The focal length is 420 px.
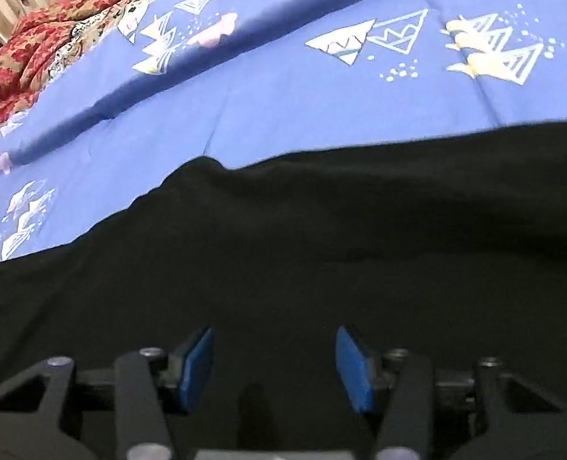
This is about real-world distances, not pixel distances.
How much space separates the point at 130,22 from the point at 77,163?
11.16 inches

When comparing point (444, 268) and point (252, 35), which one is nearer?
point (444, 268)

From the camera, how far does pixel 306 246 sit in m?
0.23

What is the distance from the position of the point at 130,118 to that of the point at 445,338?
562mm

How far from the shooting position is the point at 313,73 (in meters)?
0.40

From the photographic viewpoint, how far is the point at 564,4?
290mm

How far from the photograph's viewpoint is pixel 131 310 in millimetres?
269

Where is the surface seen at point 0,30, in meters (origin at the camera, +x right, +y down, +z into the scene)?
(-1.146, -0.822, 1.304)

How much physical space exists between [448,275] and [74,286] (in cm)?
29.3

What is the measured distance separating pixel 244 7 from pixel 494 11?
338 millimetres

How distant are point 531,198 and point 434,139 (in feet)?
0.26

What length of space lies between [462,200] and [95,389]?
0.521 ft

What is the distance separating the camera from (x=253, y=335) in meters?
0.21

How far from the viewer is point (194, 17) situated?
1.875 ft

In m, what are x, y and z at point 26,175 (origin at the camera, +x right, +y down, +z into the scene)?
(-0.490, -0.106, 0.699)

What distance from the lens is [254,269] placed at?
0.24 metres

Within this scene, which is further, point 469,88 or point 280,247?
point 469,88

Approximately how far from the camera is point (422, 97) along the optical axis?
29.6 cm

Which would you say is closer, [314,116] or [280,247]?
[280,247]

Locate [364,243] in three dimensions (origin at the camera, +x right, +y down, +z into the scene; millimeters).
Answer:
(40, 6, 209)

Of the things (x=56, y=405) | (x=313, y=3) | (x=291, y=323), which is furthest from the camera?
(x=313, y=3)

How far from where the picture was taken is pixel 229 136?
399 millimetres

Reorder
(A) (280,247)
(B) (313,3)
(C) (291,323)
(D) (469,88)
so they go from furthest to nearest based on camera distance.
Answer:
(B) (313,3) → (D) (469,88) → (A) (280,247) → (C) (291,323)
